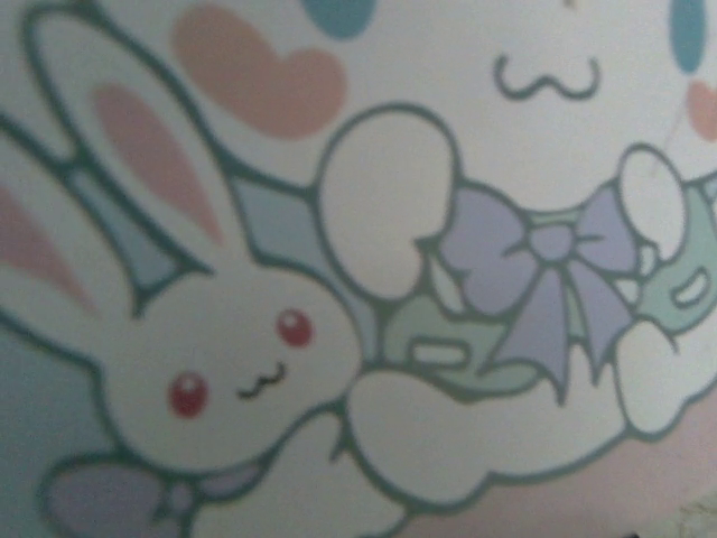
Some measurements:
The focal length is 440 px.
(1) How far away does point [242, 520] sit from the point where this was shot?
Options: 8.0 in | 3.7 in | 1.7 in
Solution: 1.7 in
